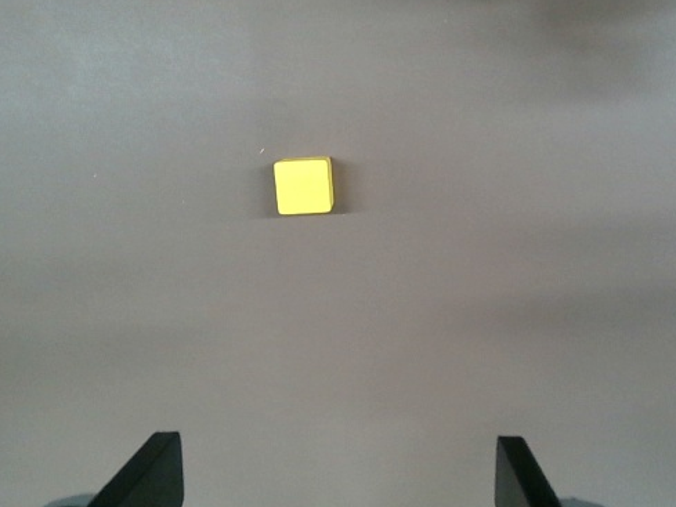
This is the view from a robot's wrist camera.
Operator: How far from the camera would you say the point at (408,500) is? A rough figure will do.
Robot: About 64 centimetres.
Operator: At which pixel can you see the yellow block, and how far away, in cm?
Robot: (304,185), 50 centimetres
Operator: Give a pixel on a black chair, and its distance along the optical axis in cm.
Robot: I can't find the black chair in this picture.
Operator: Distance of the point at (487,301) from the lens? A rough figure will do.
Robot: The depth is 57 centimetres.
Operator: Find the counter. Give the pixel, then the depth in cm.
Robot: (556,267), 56 centimetres
